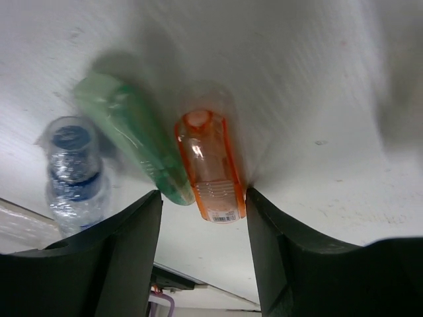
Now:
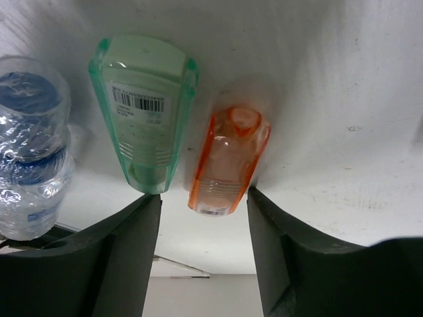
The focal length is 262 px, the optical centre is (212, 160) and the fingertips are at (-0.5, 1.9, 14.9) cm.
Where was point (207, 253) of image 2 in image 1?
[251, 279]
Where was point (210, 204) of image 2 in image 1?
[216, 209]
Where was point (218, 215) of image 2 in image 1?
[231, 221]
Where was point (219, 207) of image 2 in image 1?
[226, 211]
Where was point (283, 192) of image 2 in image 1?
[291, 207]
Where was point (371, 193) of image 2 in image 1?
[380, 205]
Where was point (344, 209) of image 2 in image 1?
[362, 224]
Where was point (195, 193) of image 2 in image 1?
[200, 201]
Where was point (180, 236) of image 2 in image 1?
[218, 258]
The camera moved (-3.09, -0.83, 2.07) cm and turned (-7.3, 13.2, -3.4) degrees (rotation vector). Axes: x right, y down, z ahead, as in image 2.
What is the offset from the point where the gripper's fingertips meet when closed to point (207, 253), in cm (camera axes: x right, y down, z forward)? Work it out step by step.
In image 1: (251, 279)
Lens distortion: small
Corrected for the turn = (251, 279) rotated by (7.3, -13.2, 3.4) degrees = (184, 240)
Parallax in x = 184 - 207 = -23 px
Pixels from centre = 184 - 212 = -28 px
Depth = (focal length * move right - pixels from centre * move ahead) / parallax = (262 * (-3.09) - (-28) * 2.07) / (-23) = (-809.58 - (-57.96)) / (-23) = -751.62 / (-23) = 32.7 cm
Right of the camera = (x - centre x) * depth / focal length = (207 - 212) * 32.7 / 262 = -0.6 cm
Down from the camera = (y - centre y) * depth / focal length = (253 - 160) * 32.7 / 262 = 11.6 cm
Offset = (right, down, depth) - fingertips = (-0.6, 11.6, 32.7) - (-0.5, 1.9, 14.9) = (-0.1, 9.7, 17.8) cm
Would closing now pinch that exact spot? no
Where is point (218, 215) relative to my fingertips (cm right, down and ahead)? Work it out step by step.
In image 1: (231, 221)
Lens distortion: small
Corrected for the turn = (231, 221) rotated by (7.3, -13.2, 3.4) degrees = (168, 186)
Parallax in x = 168 - 218 = -50 px
Pixels from centre = 168 - 212 = -44 px
Depth = (focal length * move right - pixels from centre * move ahead) / parallax = (262 * (-3.09) - (-44) * 2.07) / (-50) = (-809.58 - (-91.08)) / (-50) = -718.5 / (-50) = 14.4 cm
Right of the camera = (x - centre x) * depth / focal length = (218 - 212) * 14.4 / 262 = 0.3 cm
Down from the camera = (y - centre y) * depth / focal length = (215 - 160) * 14.4 / 262 = 3.0 cm
Offset = (right, down, depth) - fingertips = (0.3, 3.0, 14.4) - (-0.5, 1.9, 14.9) = (0.8, 1.1, -0.5) cm
Would closing now pinch that exact spot? yes
